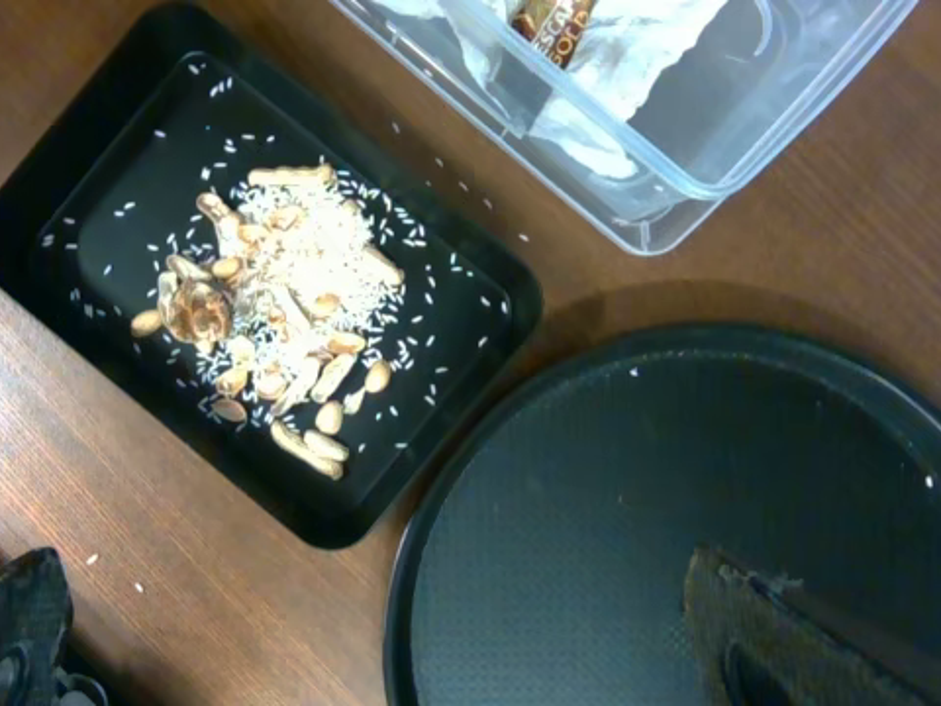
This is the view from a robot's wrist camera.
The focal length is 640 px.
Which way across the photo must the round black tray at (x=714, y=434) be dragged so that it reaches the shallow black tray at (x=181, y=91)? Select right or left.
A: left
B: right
A
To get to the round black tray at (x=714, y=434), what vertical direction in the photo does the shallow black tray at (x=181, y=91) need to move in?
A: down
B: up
A
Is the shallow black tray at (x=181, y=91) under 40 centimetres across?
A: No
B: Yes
B
